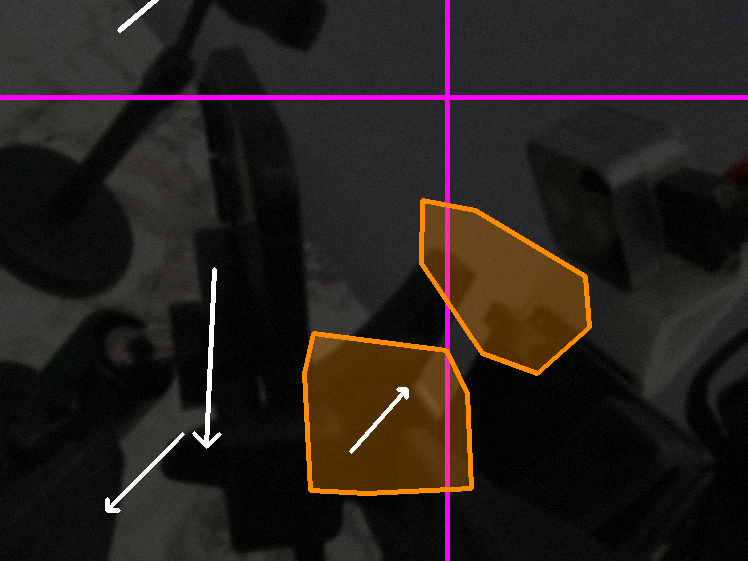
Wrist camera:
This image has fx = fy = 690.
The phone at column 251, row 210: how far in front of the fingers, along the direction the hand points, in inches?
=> 0.5
